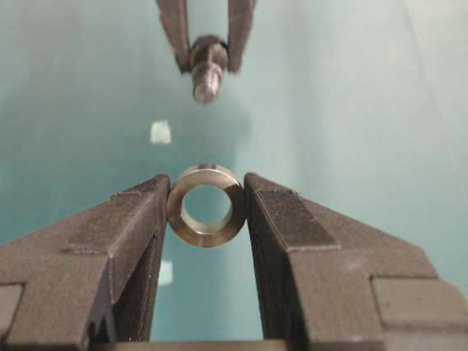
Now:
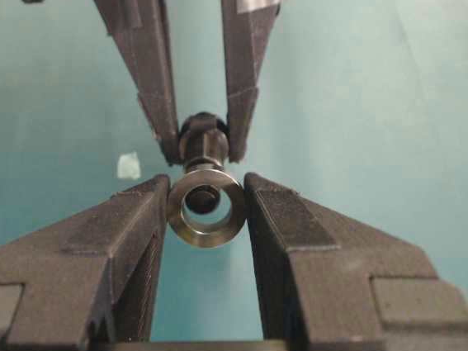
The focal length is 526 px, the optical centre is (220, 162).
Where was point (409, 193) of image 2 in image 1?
[390, 146]
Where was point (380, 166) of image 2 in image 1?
[365, 123]
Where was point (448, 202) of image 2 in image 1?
[424, 154]
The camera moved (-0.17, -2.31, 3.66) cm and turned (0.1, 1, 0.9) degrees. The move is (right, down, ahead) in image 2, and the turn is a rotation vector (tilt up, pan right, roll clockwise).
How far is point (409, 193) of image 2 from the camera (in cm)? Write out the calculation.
Same point in image 1: (390, 146)
Lens distortion: small
Corrected for the turn = (390, 146) rotated by (-0.1, -1, -0.9) degrees = (380, 144)
Shift in y = 144 - 193 = -49 px
Pixels from centre = 144 - 162 = -18 px
Depth = (focal length * move down - pixels from centre * move ahead) / shift = (526 * (-2.31) - (-18) * 3.66) / (-49) = (-1215.06 - (-65.88)) / (-49) = -1149.18 / (-49) = 23.5 cm
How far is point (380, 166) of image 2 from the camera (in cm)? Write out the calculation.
Same point in image 1: (365, 123)
Lens distortion: small
Corrected for the turn = (365, 123) rotated by (-0.1, -1, -0.9) degrees = (355, 122)
Shift in y = 122 - 166 = -44 px
Pixels from centre = 122 - 162 = -40 px
Depth = (focal length * move down - pixels from centre * move ahead) / shift = (526 * (-2.31) - (-40) * 3.66) / (-44) = (-1215.06 - (-146.4)) / (-44) = -1068.66 / (-44) = 24.3 cm
